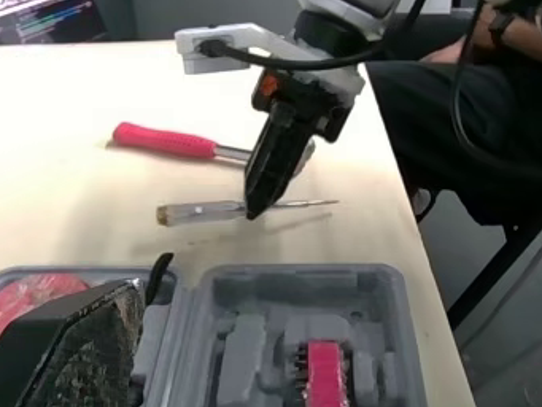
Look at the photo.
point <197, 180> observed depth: 19.2 in
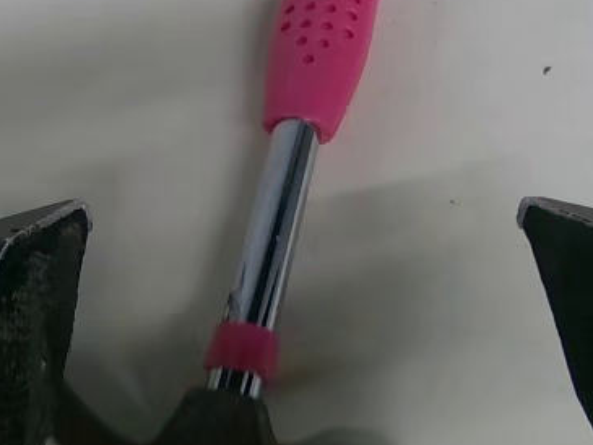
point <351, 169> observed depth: 5.3 in
